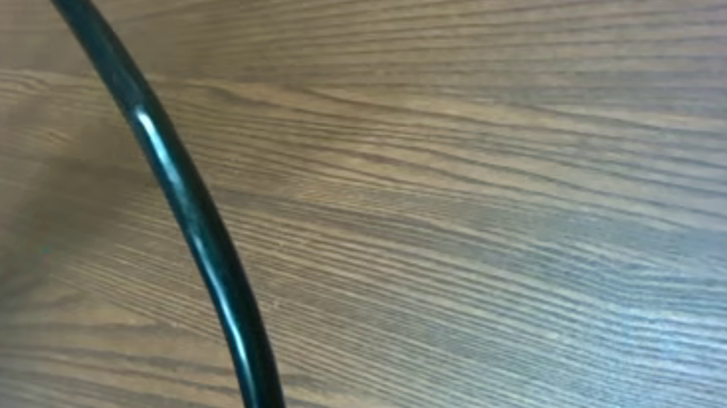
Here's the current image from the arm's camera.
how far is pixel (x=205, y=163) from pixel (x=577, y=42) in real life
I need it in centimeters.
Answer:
22.7
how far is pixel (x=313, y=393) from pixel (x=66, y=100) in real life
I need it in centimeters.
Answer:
32.3
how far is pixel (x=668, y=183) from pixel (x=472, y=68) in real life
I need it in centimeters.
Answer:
11.6
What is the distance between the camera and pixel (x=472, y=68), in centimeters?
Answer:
35.7
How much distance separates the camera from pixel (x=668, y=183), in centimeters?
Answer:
29.7
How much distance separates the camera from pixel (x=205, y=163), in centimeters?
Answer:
40.7
